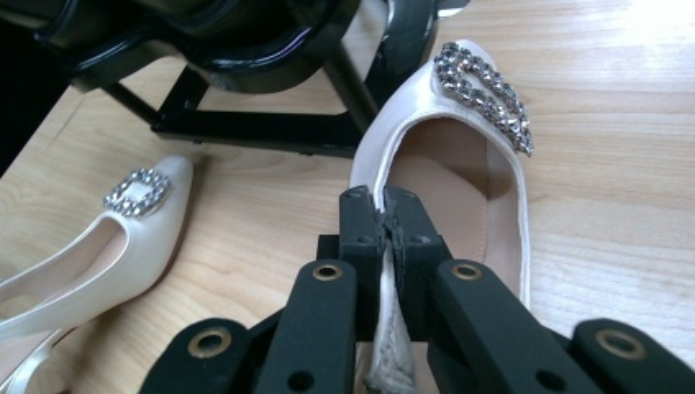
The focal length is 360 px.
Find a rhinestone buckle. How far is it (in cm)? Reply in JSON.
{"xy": [127, 207], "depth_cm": 26.0}
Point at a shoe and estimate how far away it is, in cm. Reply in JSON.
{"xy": [128, 238], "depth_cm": 24.9}
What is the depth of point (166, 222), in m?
0.267
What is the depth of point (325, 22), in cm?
15.8
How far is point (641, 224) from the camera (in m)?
0.166
